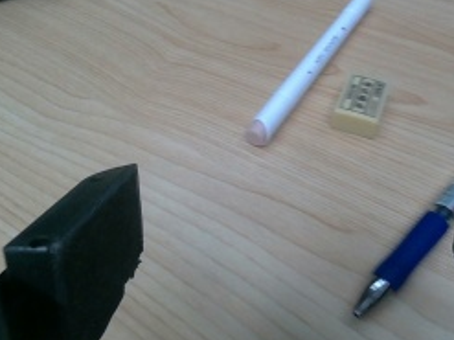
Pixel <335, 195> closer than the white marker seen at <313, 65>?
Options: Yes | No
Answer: Yes
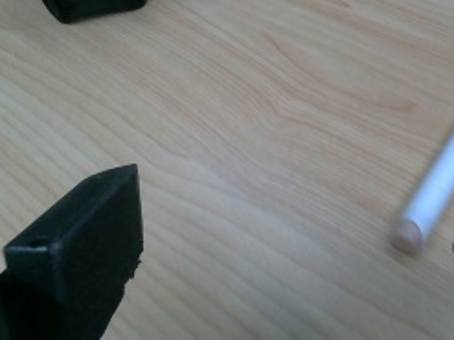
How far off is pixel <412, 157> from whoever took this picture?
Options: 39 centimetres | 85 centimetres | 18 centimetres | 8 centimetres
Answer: 18 centimetres
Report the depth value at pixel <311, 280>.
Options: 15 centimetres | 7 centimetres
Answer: 15 centimetres
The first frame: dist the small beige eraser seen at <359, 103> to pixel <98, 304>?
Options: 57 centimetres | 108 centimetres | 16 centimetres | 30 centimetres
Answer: 16 centimetres
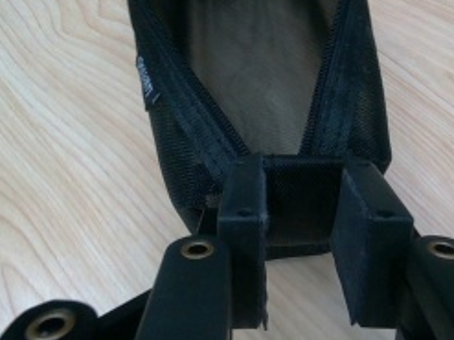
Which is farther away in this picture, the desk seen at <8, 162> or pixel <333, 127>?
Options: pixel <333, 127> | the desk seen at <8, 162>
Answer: the desk seen at <8, 162>
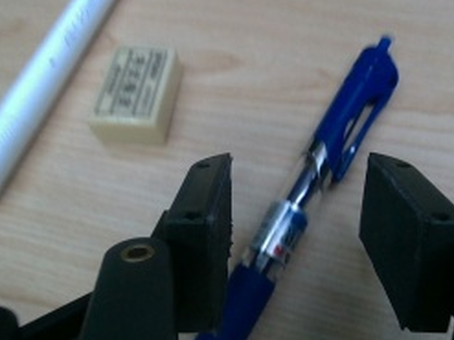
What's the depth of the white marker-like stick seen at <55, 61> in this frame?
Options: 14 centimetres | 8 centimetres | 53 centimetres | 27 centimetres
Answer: 14 centimetres
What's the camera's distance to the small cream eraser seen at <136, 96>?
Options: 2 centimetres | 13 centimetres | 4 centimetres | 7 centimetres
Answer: 13 centimetres
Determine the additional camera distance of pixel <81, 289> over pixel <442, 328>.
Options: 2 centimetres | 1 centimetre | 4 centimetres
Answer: 4 centimetres
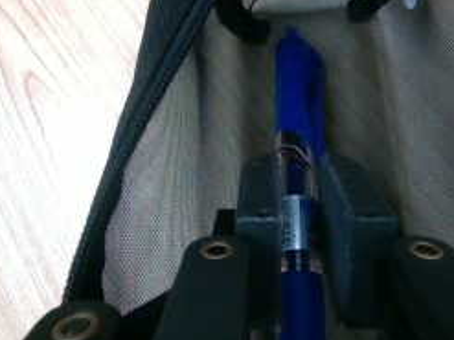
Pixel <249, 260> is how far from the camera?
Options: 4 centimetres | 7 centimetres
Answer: 7 centimetres
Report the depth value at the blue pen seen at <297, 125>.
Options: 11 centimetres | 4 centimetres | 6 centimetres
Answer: 11 centimetres
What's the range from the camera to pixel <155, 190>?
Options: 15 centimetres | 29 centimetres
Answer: 15 centimetres
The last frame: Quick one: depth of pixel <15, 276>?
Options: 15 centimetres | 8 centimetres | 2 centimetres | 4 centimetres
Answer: 15 centimetres
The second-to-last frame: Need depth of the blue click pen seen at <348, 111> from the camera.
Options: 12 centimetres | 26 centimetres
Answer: 12 centimetres
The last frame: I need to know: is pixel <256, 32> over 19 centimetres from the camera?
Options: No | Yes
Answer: No
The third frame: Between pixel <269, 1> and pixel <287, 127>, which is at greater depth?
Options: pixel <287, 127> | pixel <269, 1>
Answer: pixel <269, 1>
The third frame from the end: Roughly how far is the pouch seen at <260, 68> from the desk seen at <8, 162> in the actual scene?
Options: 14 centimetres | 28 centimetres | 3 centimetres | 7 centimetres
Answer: 14 centimetres
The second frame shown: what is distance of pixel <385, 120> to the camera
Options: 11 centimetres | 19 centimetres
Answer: 19 centimetres
